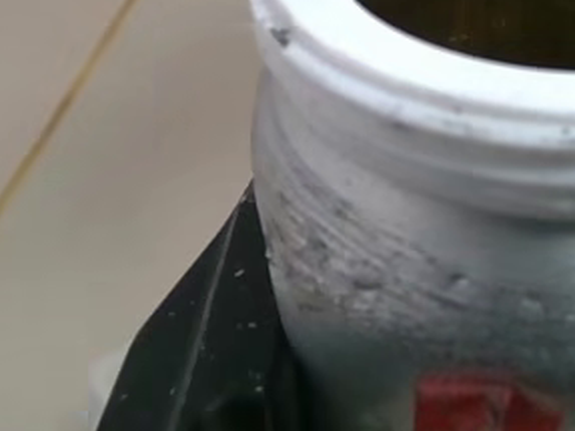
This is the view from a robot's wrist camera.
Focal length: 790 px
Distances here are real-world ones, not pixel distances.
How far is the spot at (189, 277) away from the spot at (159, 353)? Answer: approx. 0.9 cm
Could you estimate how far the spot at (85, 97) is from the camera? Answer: approx. 41.8 cm
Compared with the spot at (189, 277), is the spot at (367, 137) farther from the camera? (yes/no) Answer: no
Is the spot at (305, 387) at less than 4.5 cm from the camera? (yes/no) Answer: no
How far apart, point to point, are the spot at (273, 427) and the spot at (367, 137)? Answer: approx. 2.6 cm
